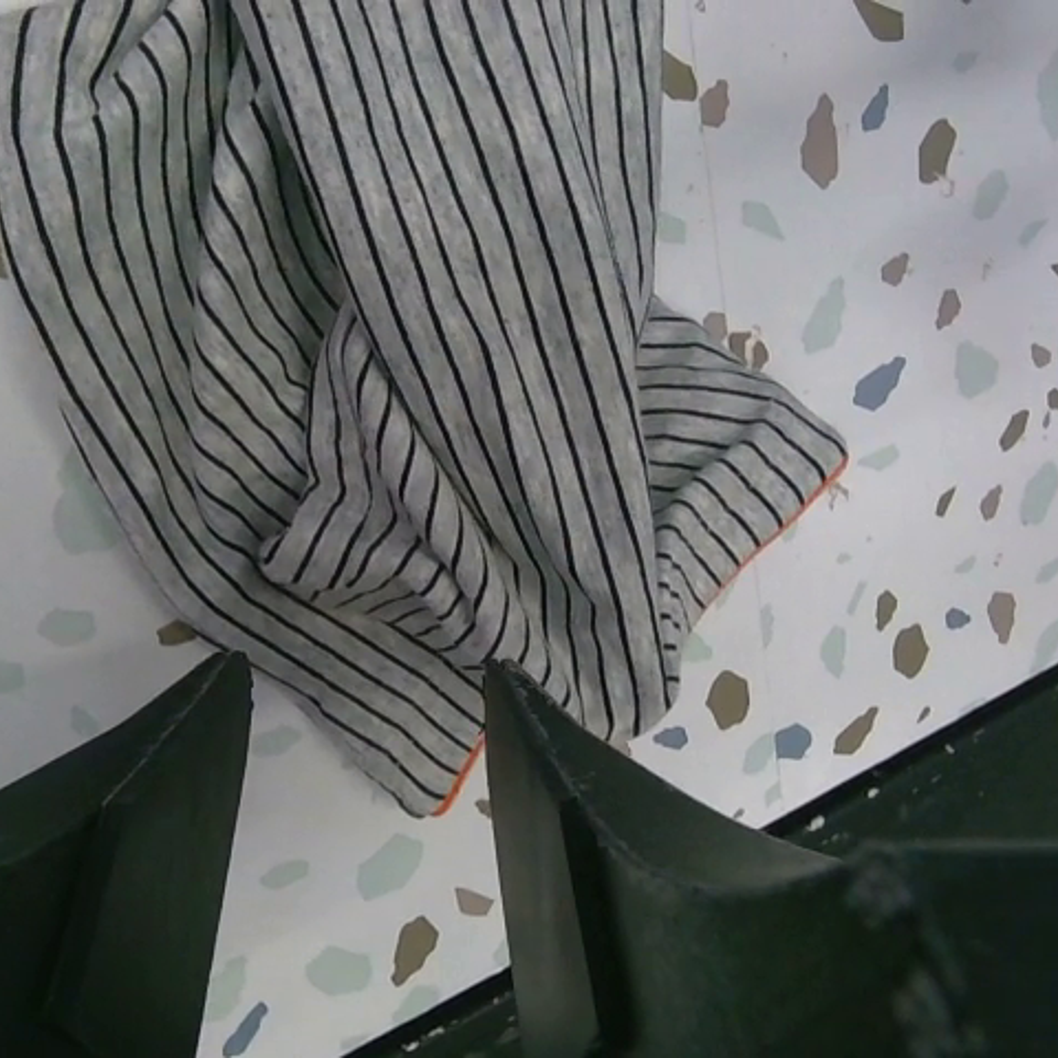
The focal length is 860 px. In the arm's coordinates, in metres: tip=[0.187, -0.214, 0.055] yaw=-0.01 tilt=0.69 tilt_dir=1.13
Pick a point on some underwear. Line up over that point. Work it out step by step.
Underwear: pixel (422, 375)
Where the gripper would land: (309, 610)
Offset right in the picture ≈ 0.013 m
Offset up in the picture ≈ 0.050 m
Picture right, in the arm's axes = (cos(yaw), sin(yaw)) = (cos(-0.01), sin(-0.01)) = (1.000, -0.010)
Picture up, in the arm's axes = (-sin(yaw), cos(yaw)) = (0.010, 1.000)
Move = offset right * picture right + offset up * picture up = 0.013 * (1.000, -0.010) + 0.050 * (0.010, 1.000) = (0.013, 0.050) m
New position = tip + move = (0.187, -0.214) + (0.013, 0.050) = (0.200, -0.164) m
Length of the move = sqrt(0.013^2 + 0.050^2) = 0.052 m
Already lined up (within 0.02 m)? 0.052 >= 0.02, so no
